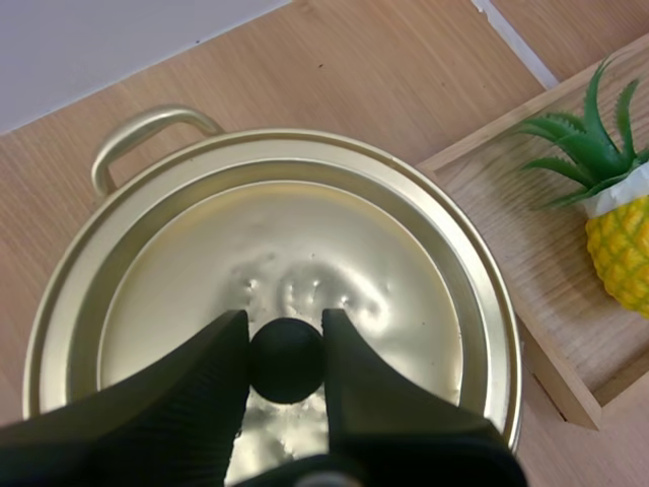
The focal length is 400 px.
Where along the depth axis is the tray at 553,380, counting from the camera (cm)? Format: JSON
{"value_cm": 20}
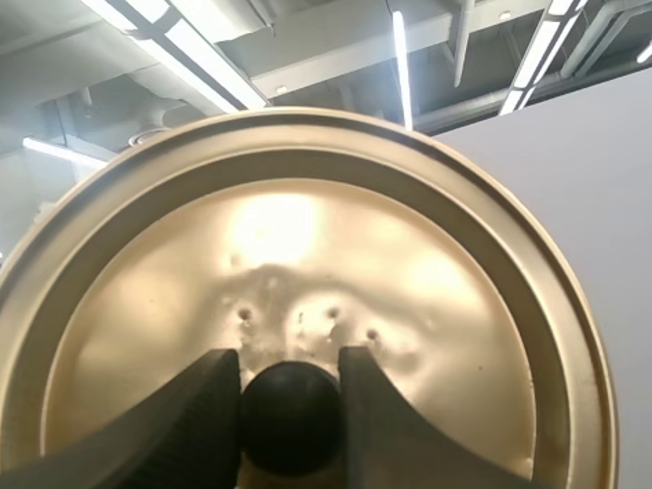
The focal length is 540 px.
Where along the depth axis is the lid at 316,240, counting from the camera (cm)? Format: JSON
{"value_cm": 15}
